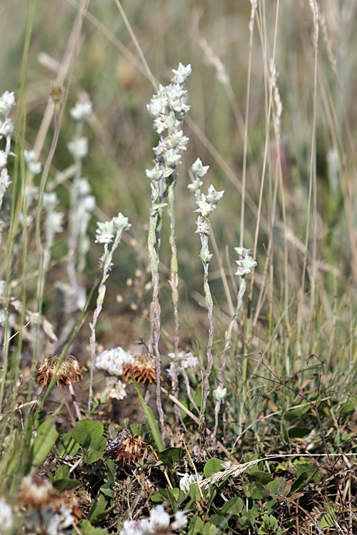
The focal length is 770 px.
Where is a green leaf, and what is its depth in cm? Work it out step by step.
Location: (150, 418)
Opposite edges: (133, 377), (163, 451)
Size in the image = √((163 - 133)² + (451 - 377)²) = 80 px
Actual size ≈ 2.9 cm
Distance = focal length × actual size / size in the image = 770 × 2.9 / 80 = 27.9 cm
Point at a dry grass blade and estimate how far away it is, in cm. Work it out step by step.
Location: (230, 472)
Opposite edges: (199, 484), (263, 459)
Size in the image = √((263 - 199)² + (484 - 459)²) = 69 px
Actual size ≈ 2.4 cm
Distance = focal length × actual size / size in the image = 770 × 2.4 / 69 = 26.8 cm
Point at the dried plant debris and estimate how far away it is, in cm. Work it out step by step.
Location: (63, 371)
Opposite edges: (36, 372), (86, 368)
Size in the image = √((86 - 36)² + (372 - 368)²) = 50 px
Actual size ≈ 1.8 cm
Distance = focal length × actual size / size in the image = 770 × 1.8 / 50 = 27.7 cm
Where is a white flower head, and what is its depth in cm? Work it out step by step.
Location: (113, 360)
Opposite edges: (96, 365), (131, 355)
Size in the image = √((131 - 96)² + (365 - 355)²) = 36 px
Actual size ≈ 1.4 cm
Distance = focal length × actual size / size in the image = 770 × 1.4 / 36 = 29.9 cm
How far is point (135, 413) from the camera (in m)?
0.34
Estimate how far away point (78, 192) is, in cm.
39.1
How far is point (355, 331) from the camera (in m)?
0.33
